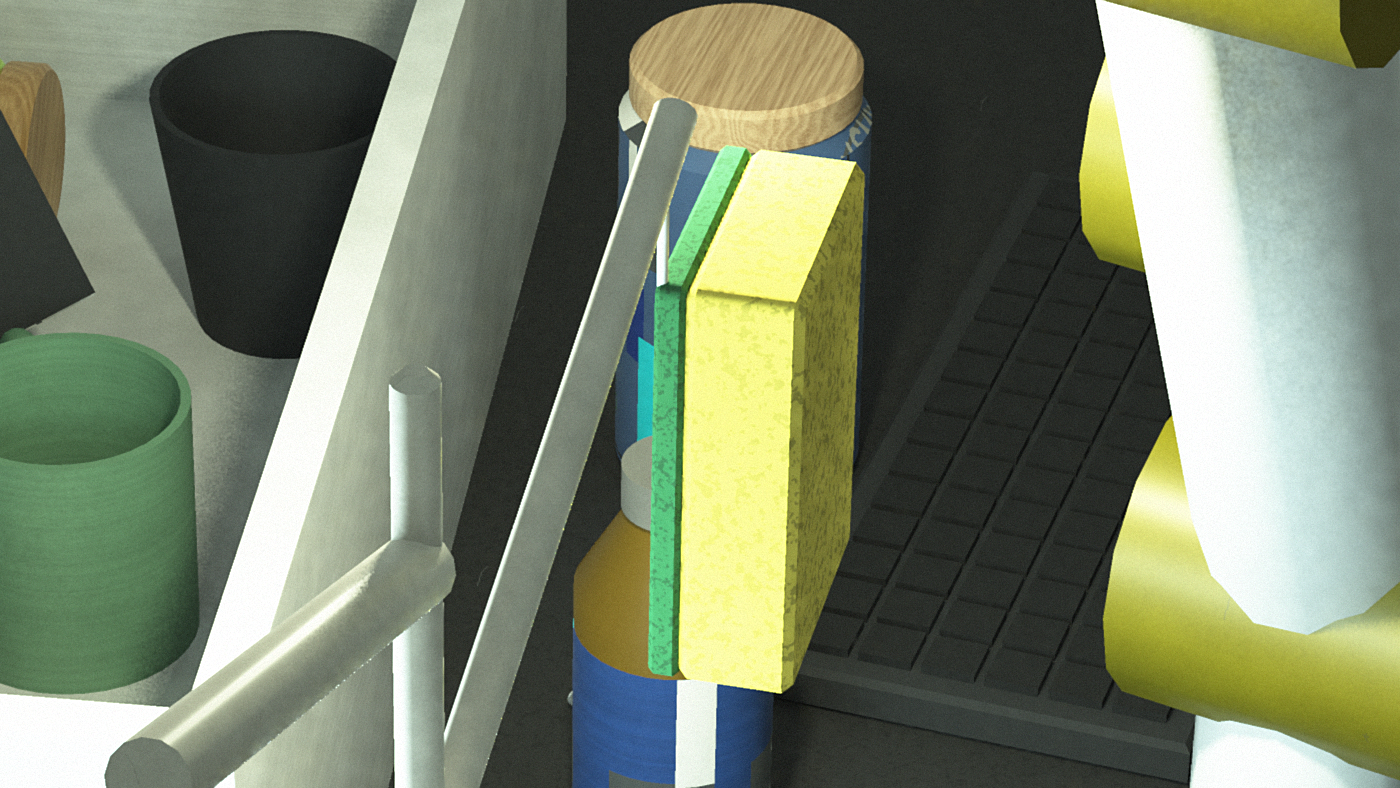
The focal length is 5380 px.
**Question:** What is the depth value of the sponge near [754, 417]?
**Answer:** Around 104 centimetres.

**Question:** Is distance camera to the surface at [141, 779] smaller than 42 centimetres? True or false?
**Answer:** false

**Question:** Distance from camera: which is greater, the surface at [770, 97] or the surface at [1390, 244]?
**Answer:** The surface at [770, 97], by depth.

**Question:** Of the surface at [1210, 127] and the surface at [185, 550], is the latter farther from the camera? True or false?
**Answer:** true

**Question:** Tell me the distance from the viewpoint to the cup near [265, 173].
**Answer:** Roughly 166 centimetres.

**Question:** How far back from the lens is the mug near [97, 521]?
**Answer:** The mug near [97, 521] sits about 153 centimetres away.

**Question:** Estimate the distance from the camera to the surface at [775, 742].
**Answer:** Its depth is about 155 centimetres.

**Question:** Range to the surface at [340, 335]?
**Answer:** Close to 141 centimetres.

